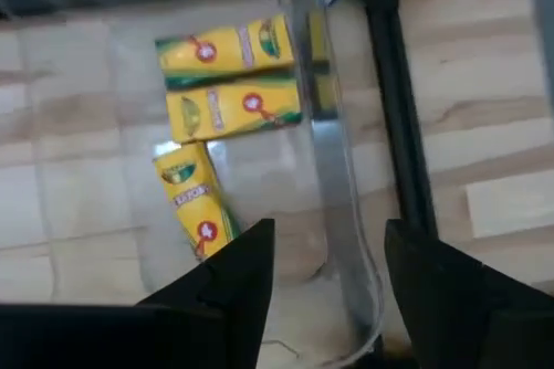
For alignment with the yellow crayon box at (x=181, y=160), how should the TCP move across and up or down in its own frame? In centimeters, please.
The sideways and vertical offset from the gripper's axis to the yellow crayon box at (x=181, y=160) is 9.7 centimeters left and 3.0 centimeters down.
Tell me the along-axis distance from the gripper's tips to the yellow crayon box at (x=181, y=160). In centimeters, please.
The gripper's remaining advance to be level with the yellow crayon box at (x=181, y=160) is 15.8 centimeters.
